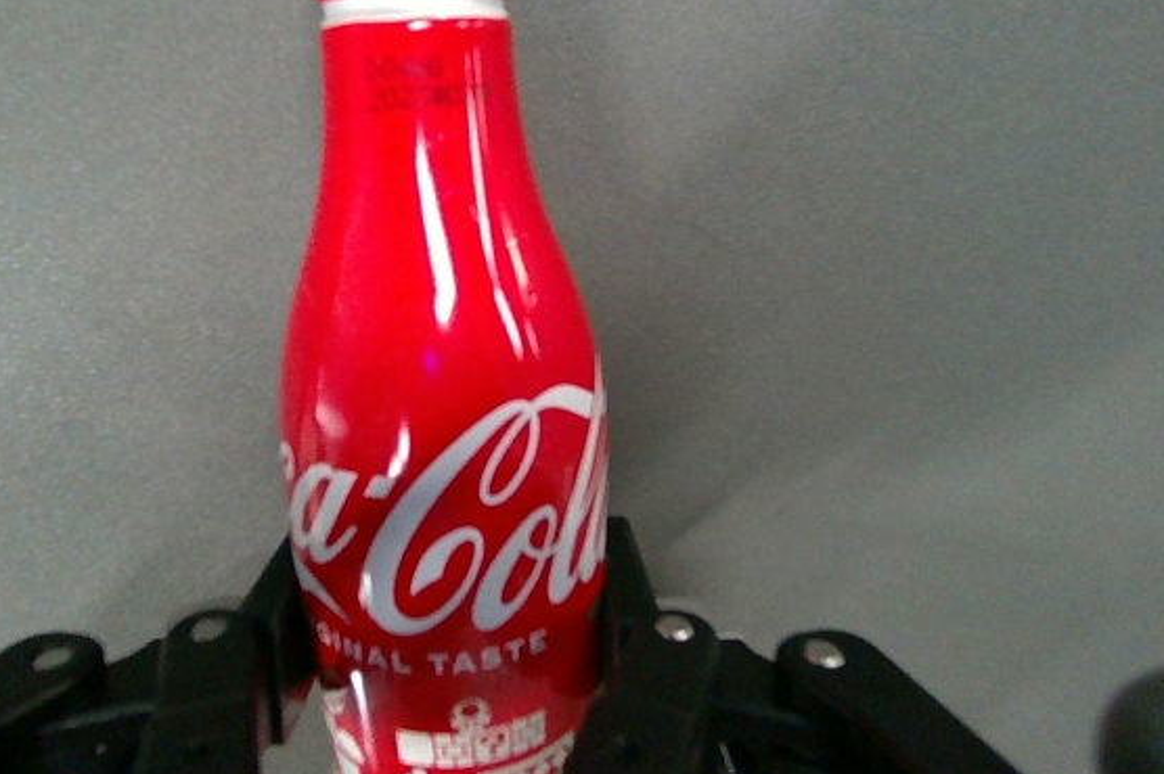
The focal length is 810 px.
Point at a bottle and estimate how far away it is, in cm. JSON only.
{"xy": [444, 398], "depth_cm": 9.6}
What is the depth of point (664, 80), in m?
0.147
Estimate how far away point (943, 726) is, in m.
0.085
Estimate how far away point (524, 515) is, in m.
0.101
